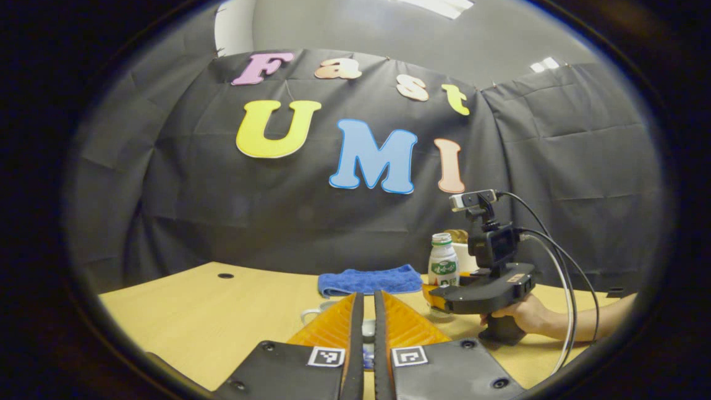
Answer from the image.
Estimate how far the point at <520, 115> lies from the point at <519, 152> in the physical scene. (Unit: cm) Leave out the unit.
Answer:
28.4
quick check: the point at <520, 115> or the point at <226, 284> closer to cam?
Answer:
point at <226, 284>
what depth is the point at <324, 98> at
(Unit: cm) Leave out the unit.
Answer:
77.4
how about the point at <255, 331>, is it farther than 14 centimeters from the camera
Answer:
yes
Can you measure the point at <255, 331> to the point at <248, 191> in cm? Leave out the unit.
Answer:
55.1
